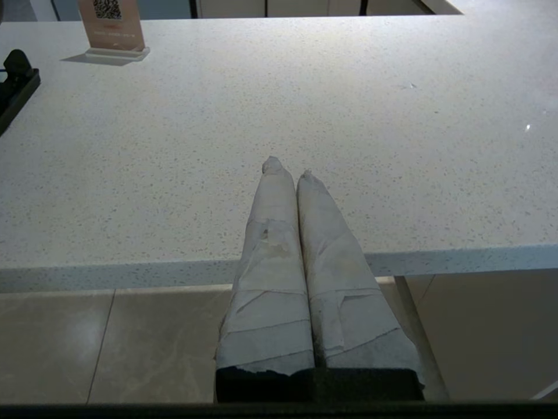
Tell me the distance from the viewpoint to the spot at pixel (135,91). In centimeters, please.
Approximately 52.2 centimeters.
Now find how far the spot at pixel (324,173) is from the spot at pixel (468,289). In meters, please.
Approximately 0.690 meters.
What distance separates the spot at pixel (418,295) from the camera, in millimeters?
Approximately 1202 millimeters.
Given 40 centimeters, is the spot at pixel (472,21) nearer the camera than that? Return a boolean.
False
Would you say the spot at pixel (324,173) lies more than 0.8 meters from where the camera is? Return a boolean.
False
